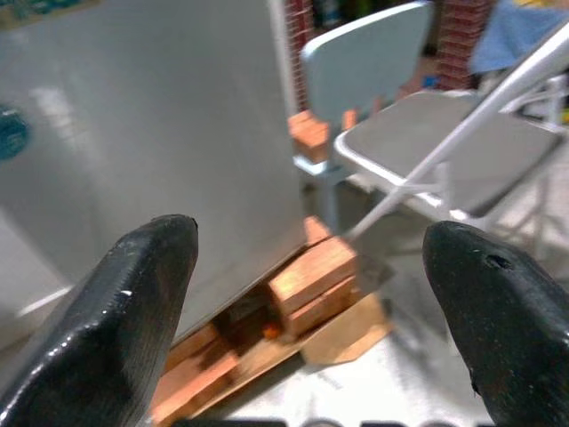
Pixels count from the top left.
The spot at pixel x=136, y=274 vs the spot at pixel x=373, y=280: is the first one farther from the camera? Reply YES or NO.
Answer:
NO
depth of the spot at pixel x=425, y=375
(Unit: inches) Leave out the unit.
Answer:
31.8
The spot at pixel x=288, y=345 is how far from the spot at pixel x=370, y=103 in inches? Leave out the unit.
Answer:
24.9
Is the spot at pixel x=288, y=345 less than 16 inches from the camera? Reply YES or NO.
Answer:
NO
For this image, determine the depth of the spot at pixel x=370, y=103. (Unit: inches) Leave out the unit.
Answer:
34.9
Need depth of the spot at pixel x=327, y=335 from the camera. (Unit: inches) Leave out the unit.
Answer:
33.3
